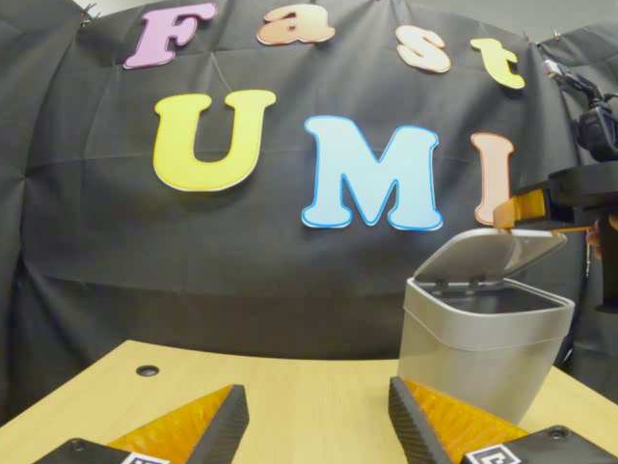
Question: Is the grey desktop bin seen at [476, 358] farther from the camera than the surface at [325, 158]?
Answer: No.

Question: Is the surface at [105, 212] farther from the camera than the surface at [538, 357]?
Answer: Yes.

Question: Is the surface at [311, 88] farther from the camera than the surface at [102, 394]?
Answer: Yes.

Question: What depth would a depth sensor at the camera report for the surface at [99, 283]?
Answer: 76.6 cm.

